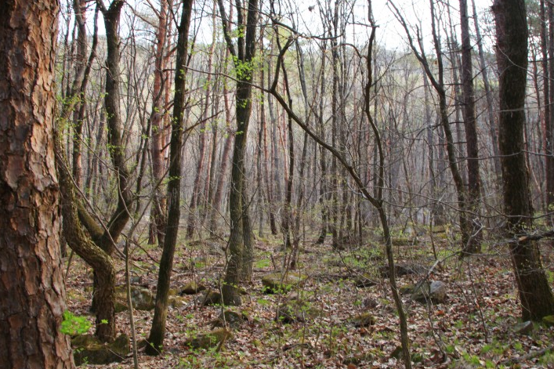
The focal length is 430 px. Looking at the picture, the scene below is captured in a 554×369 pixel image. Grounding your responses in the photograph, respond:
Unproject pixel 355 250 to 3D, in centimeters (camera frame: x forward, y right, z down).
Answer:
(707, 131, 109)

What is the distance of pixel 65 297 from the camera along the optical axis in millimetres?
2344

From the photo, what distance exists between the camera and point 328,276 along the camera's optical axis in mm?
7926

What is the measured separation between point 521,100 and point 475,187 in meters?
4.60

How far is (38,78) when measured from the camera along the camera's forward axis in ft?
7.49

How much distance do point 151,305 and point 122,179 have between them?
225cm

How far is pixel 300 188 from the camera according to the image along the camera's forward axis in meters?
9.89

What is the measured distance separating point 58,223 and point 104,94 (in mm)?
5345

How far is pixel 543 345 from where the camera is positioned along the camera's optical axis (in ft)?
15.0

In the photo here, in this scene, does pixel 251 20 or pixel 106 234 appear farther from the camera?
pixel 251 20

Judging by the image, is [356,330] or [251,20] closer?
[356,330]

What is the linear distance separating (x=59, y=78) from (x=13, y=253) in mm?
6553

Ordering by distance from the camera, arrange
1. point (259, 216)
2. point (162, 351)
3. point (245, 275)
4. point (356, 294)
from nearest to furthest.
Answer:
point (162, 351) → point (356, 294) → point (245, 275) → point (259, 216)

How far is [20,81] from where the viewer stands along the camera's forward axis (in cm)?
220

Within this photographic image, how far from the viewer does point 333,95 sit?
11.9 meters

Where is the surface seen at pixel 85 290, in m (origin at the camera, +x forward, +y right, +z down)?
(8.12, -3.40, 1.89)

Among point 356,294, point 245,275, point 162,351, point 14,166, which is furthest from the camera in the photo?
point 245,275

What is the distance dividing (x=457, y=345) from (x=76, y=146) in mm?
7465

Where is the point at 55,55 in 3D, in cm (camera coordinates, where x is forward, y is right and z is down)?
(241, -119, -70)

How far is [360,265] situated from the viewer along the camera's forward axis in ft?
21.2

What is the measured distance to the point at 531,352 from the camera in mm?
4439

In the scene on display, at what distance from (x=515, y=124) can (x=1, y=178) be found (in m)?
5.00

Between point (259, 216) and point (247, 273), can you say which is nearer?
point (247, 273)
